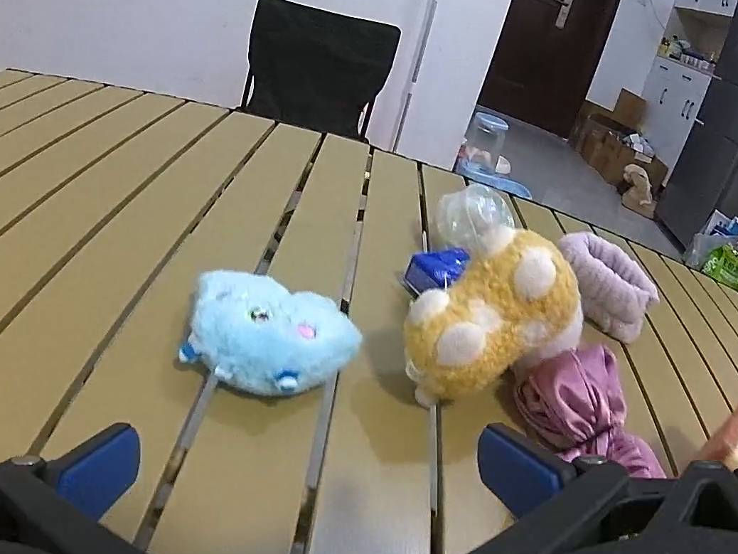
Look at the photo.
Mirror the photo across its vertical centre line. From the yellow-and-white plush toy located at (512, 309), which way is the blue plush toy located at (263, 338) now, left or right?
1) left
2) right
2)
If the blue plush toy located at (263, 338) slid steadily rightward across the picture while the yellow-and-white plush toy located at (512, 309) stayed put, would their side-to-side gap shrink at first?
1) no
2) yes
2)
